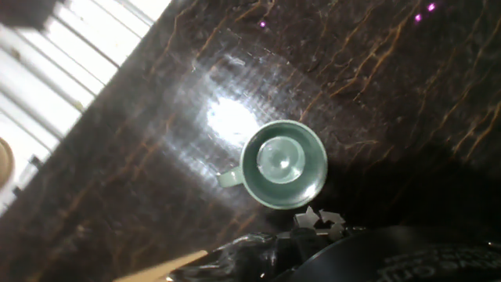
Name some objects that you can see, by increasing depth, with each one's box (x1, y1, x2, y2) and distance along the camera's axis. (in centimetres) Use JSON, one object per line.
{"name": "green mug", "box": [217, 120, 327, 209], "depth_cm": 42.9}
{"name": "white dish rack", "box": [0, 0, 171, 216], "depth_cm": 44.6}

